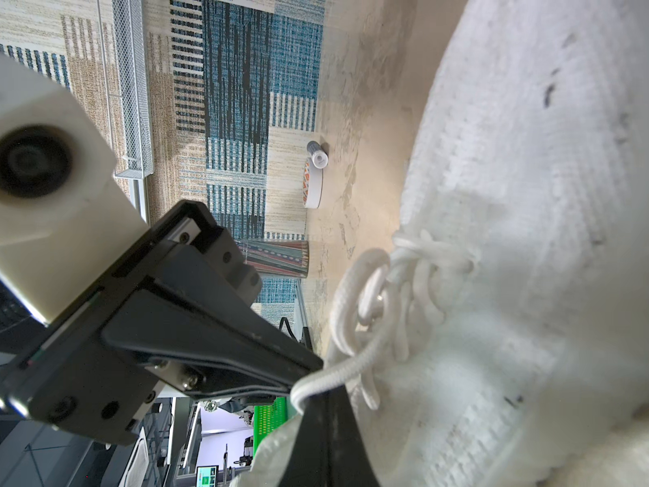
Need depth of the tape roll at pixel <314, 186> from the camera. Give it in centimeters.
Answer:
~49.7 cm
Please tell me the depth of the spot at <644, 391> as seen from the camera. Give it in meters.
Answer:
~0.064 m
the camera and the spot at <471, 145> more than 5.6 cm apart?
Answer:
yes
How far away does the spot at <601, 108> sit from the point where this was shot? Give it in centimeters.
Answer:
~5.9 cm
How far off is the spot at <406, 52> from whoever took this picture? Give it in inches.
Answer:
~8.0 in
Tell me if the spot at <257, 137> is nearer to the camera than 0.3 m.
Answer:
no
